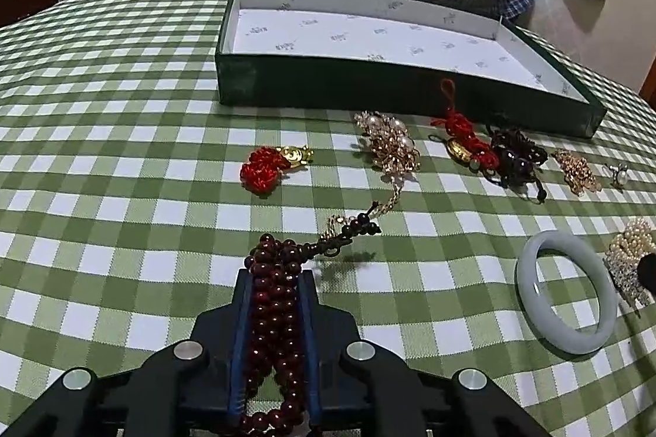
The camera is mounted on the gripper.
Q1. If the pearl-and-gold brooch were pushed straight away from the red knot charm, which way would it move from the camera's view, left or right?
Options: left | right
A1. right

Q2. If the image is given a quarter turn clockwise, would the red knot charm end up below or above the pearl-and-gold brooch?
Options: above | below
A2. above

